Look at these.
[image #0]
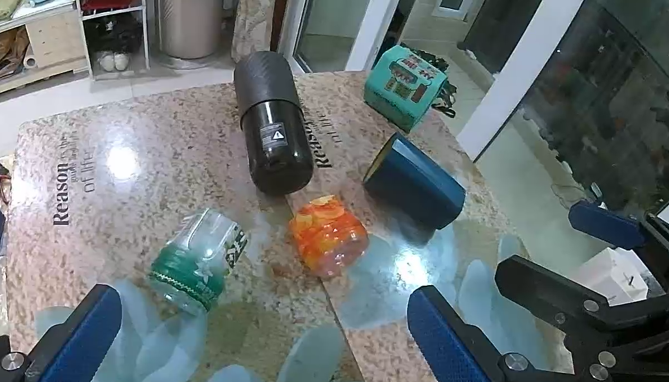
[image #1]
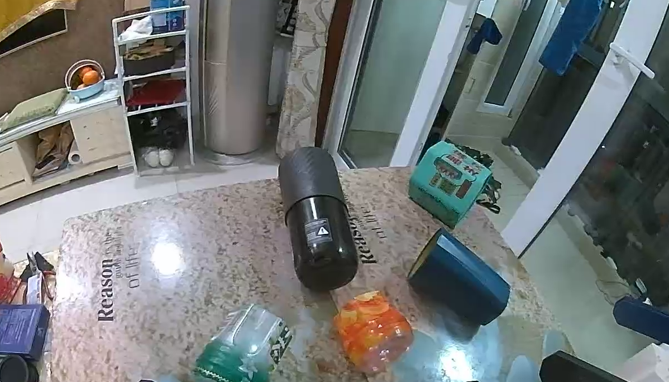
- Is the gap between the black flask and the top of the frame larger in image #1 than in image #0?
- Yes.
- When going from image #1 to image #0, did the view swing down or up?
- Down.
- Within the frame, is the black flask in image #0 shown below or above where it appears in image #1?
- Above.
